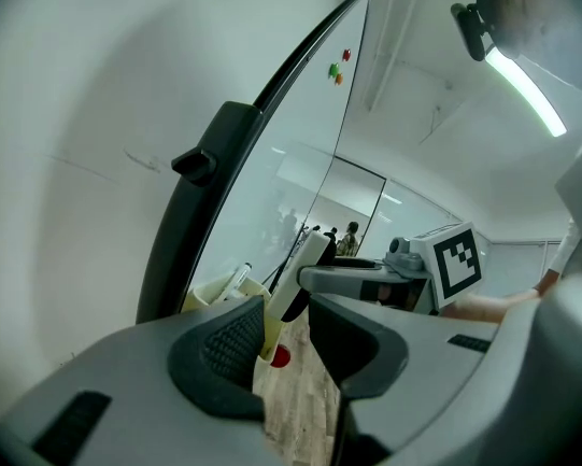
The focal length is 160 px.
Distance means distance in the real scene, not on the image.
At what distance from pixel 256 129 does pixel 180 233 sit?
93 mm

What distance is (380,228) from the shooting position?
209.8 centimetres

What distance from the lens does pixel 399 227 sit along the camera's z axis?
2039 millimetres

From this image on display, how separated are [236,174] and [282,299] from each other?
0.134 metres

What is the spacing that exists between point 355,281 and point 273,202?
0.194 meters

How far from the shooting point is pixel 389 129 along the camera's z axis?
2054 millimetres

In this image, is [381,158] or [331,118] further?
[381,158]

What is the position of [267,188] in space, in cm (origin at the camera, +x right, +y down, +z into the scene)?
(-3.3, -6.2, 22.3)

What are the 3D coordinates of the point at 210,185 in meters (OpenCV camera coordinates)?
(-0.054, -0.031, 0.099)

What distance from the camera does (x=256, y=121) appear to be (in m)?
0.100

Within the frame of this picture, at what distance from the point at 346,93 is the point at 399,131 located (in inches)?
94.56

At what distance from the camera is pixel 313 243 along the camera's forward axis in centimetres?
17.0

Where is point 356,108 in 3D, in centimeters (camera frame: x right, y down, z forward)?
(108.4, -198.6, 209.6)

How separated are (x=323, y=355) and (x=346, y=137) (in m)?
2.774

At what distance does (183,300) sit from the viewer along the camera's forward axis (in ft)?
0.396

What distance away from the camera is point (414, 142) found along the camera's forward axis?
1.974 metres

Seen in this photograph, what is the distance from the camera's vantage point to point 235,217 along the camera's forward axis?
0.563 feet

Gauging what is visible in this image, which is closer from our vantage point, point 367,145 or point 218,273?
point 218,273

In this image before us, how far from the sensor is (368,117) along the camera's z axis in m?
2.112

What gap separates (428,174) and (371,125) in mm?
1173

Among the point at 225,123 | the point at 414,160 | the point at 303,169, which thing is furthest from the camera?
the point at 414,160

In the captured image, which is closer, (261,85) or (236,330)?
(236,330)

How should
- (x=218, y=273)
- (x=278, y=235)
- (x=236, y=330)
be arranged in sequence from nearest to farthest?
(x=236, y=330) → (x=218, y=273) → (x=278, y=235)
